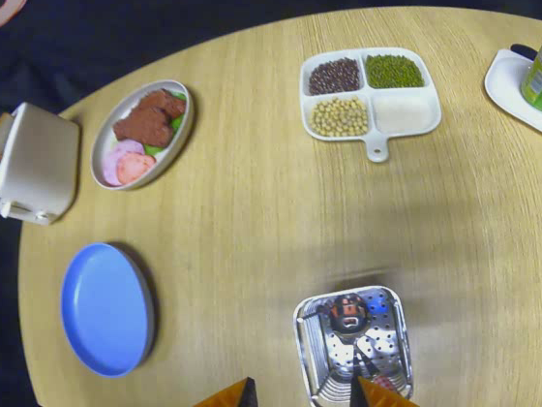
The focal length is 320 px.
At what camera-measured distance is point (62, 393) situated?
0.378 m

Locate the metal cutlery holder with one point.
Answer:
(353, 350)

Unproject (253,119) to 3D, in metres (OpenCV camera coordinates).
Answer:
(-0.024, -0.121, 0.386)

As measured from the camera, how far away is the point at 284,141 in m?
0.360

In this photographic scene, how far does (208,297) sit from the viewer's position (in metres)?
0.332

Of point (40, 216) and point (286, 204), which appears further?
point (40, 216)

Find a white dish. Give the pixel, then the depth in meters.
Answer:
[513, 92], 0.285 meters

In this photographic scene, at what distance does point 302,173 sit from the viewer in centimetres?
33.9

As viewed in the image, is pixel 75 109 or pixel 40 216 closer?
pixel 40 216

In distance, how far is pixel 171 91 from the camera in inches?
17.05

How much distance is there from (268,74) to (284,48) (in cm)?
6.0

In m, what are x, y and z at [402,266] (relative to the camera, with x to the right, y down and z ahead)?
(0.123, 0.065, 0.274)

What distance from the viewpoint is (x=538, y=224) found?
237 millimetres

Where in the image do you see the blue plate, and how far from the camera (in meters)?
(105,310), 0.374 meters

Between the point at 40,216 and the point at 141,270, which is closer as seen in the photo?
the point at 141,270

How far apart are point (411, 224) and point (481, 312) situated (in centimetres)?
12.1

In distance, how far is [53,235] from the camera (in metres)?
0.479

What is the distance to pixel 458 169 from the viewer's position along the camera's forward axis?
28.5 cm

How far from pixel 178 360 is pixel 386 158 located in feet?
1.150

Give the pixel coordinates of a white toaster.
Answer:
(31, 164)

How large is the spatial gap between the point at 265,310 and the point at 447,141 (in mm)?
281
